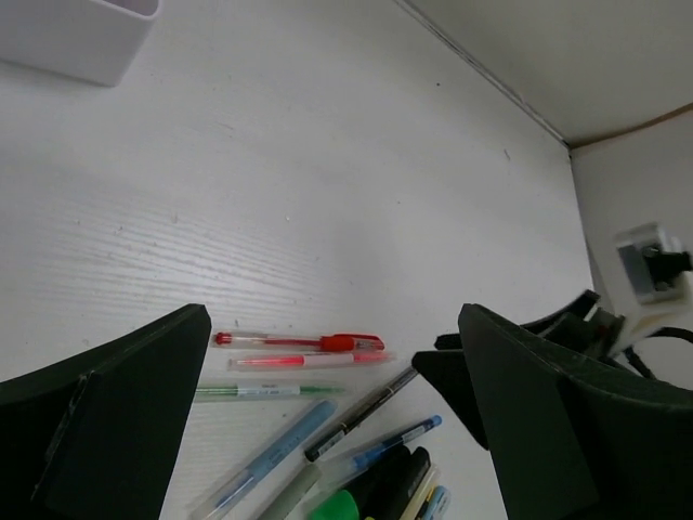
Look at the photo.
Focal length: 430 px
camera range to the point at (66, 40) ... 22.0 centimetres.
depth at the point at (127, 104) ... 27.1 centimetres.
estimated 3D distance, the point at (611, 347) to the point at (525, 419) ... 17.4 centimetres.
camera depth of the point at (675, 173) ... 78.3 centimetres.
